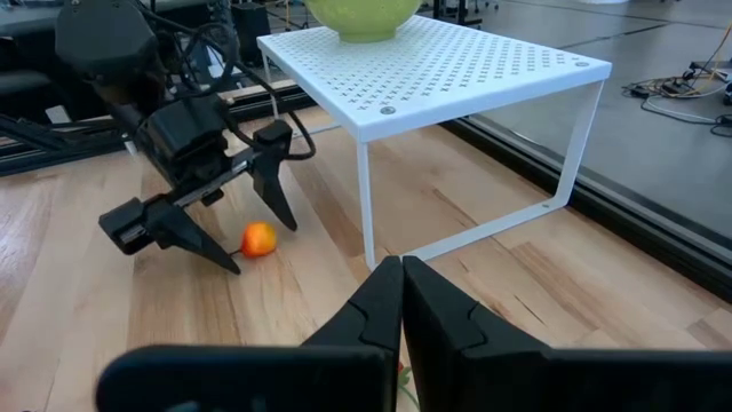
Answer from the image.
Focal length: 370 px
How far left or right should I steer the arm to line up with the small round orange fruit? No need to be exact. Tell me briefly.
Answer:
11 centimetres to the left, approximately.
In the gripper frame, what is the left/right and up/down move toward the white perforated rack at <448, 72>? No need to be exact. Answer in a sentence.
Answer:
It's 5 centimetres to the right and 5 centimetres up.
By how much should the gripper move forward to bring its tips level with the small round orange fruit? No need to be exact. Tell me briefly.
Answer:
Still 20 centimetres.
